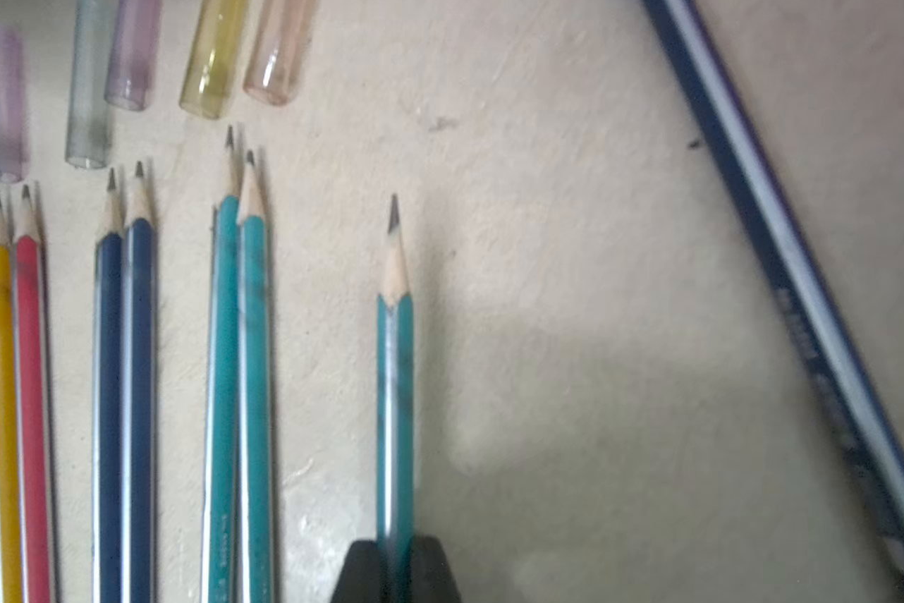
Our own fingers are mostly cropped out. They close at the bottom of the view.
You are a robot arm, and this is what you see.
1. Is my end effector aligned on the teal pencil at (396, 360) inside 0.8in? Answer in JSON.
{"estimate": false}
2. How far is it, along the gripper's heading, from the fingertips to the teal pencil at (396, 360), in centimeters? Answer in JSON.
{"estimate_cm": 2.3}
